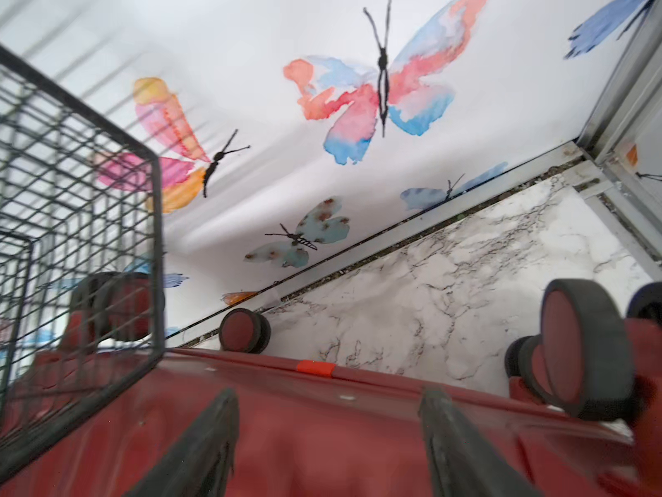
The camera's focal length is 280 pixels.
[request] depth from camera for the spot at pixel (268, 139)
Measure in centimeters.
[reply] 24.4 centimeters.
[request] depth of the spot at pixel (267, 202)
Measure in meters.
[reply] 0.303 meters.
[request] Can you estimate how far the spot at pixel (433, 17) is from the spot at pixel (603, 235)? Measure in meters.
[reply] 0.271 meters.
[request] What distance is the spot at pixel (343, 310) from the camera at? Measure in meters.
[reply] 0.368 meters.
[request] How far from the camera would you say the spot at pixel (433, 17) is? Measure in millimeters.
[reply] 202 millimeters.
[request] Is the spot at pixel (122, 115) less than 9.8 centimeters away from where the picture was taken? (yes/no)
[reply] No.
